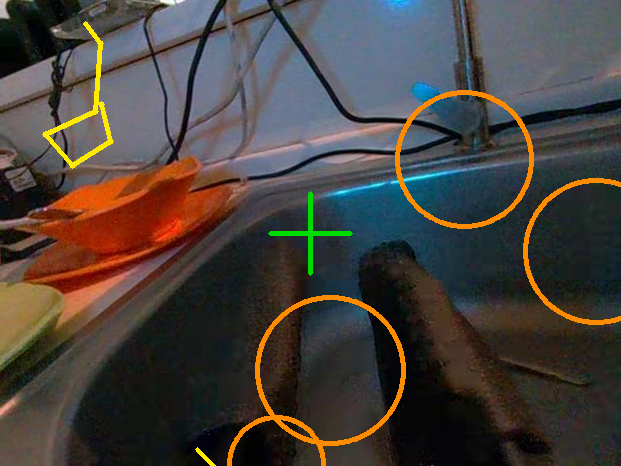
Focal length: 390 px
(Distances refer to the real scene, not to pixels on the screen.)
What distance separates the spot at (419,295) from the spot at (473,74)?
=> 14.4 inches
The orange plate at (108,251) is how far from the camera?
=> 14.3 inches
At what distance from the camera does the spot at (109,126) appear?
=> 22.8 inches
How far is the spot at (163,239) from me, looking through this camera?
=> 15.2 inches
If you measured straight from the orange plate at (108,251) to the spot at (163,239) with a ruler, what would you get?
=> 2.0 inches
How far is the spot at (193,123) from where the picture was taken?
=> 20.7 inches
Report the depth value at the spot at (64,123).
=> 23.9 inches
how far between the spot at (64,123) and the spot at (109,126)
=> 3.6 inches
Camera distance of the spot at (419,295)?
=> 2.9 inches
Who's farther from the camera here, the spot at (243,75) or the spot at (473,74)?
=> the spot at (243,75)
